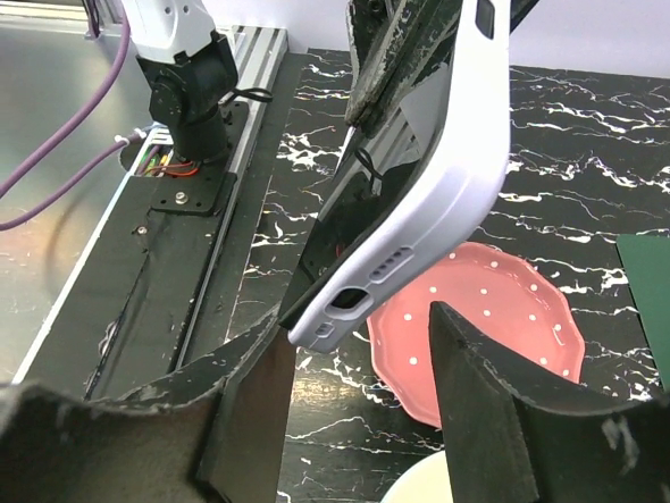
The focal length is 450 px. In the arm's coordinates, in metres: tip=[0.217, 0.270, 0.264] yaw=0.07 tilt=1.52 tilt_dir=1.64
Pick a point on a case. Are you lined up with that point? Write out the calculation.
Case: at (454, 168)
Where the gripper would land if lowered straight down: (342, 469)
Error right in the image ~ 0.007 m
Error up in the image ~ -0.030 m (as if seen from straight overhead; perspective puts the point's pixel above the landing spot)
Image right, in the arm's axes = (cos(yaw), sin(yaw)) = (cos(0.07), sin(0.07)) = (0.998, 0.070)
Image up, in the arm's axes = (-sin(yaw), cos(yaw)) = (-0.070, 0.998)
Move = error right * image right + error up * image up = 0.007 * (0.998, 0.070) + (-0.030) * (-0.070, 0.998) = (0.009, -0.029) m
Target = tip + move = (0.217, 0.270) + (0.009, -0.029) = (0.226, 0.241) m
Distance to move = sqrt(0.009**2 + (-0.029)**2) = 0.030 m
Lined up (within 0.02 m)? 0.030 >= 0.02, so no
